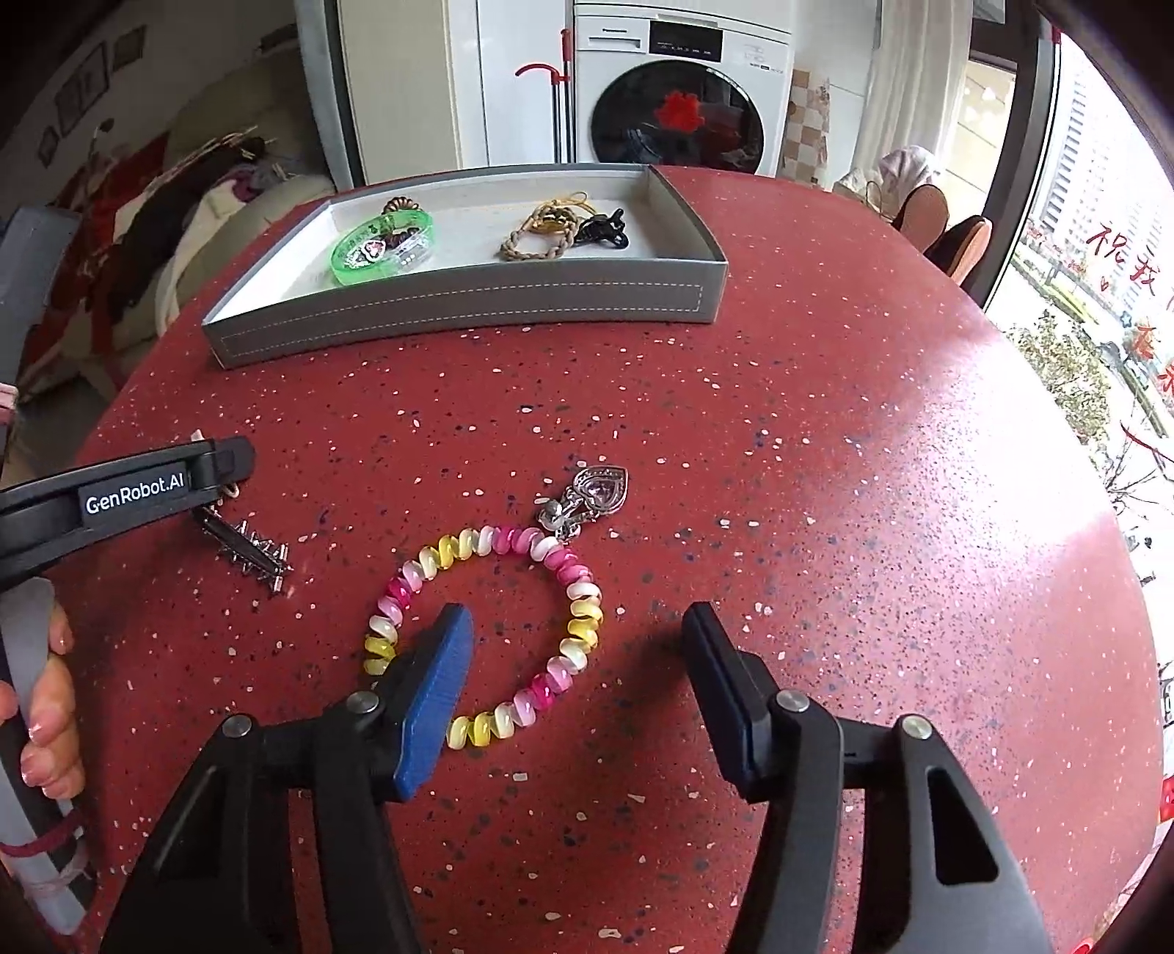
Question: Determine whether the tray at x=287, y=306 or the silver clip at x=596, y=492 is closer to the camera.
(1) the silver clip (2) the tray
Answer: 1

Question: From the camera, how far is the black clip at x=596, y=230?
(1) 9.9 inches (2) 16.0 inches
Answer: 1

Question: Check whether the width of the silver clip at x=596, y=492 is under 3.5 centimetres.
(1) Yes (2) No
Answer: 1

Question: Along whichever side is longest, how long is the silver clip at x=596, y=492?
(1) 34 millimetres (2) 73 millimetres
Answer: 1

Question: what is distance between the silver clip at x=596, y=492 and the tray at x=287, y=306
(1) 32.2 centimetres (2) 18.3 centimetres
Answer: 2

